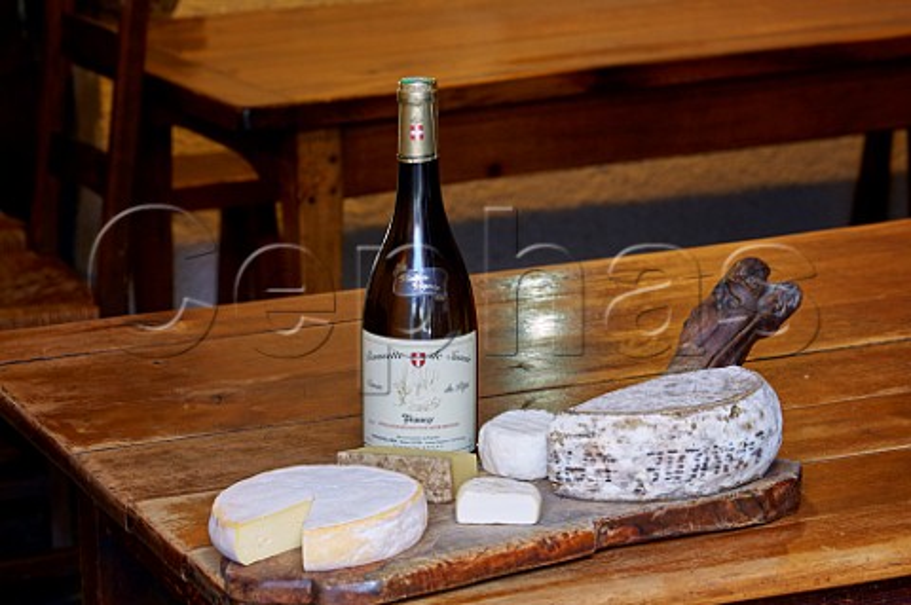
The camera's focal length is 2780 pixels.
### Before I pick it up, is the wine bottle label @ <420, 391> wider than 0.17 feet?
yes

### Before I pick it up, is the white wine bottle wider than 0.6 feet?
no

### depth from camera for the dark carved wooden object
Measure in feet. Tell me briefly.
I'd say 7.4 feet.

